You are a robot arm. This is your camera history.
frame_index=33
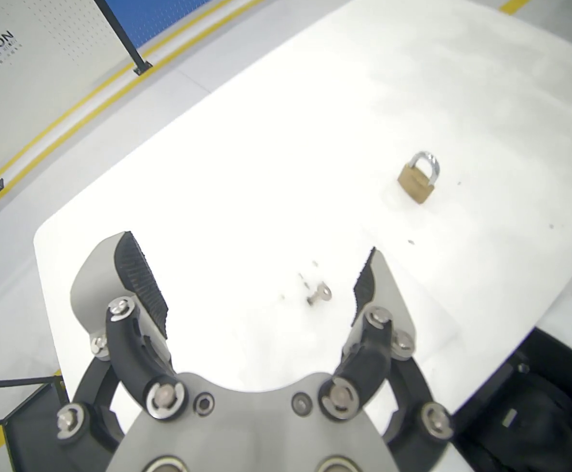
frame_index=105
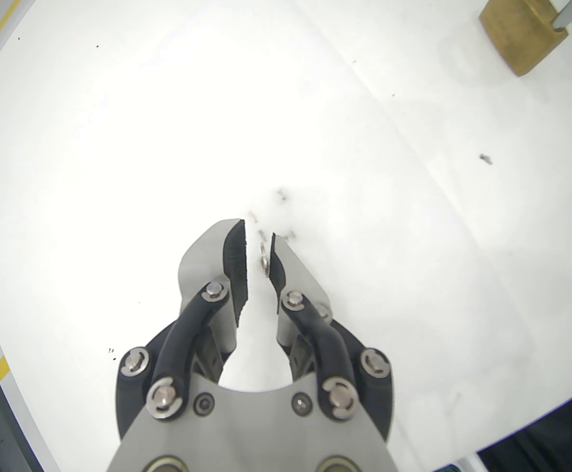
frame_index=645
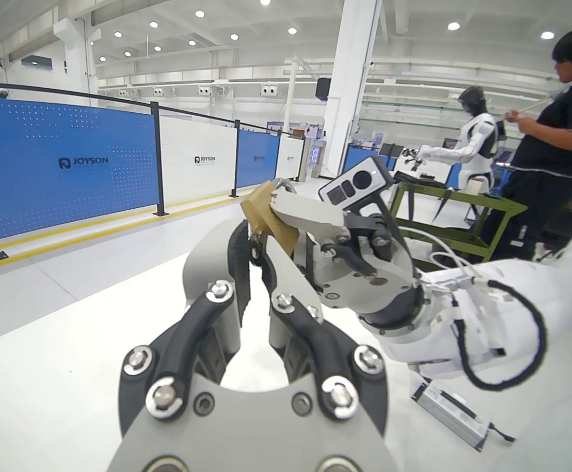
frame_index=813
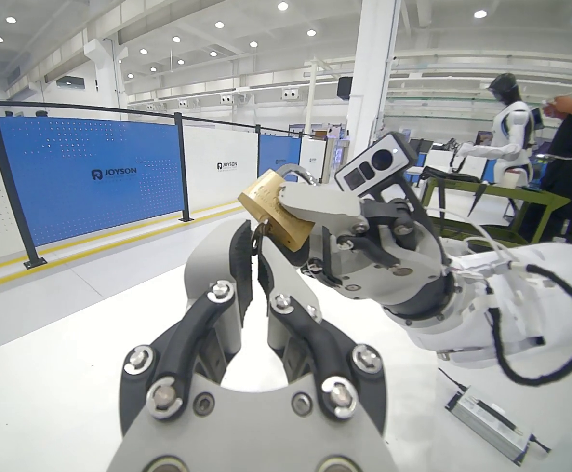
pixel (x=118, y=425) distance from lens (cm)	24.4
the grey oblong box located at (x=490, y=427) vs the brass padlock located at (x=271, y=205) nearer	brass padlock
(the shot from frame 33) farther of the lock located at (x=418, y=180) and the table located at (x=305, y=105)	table
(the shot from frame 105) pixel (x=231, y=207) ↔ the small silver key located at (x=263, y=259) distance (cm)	4.4
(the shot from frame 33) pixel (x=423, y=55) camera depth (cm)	41.3
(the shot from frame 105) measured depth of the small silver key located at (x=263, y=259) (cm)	16.0
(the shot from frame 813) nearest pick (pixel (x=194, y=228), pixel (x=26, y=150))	pixel (x=26, y=150)
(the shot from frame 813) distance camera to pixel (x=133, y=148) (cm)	197.3
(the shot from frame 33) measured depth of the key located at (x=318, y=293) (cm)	27.8
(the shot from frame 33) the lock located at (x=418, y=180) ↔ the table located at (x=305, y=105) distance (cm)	22.9
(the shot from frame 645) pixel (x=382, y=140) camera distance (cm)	660.2
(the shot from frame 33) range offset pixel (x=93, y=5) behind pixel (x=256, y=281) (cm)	92.8
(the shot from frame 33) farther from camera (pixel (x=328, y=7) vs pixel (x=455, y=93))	pixel (x=328, y=7)
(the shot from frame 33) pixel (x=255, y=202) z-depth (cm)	33.8
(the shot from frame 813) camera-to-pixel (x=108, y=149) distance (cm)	179.1
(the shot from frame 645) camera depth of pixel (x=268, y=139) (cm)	407.8
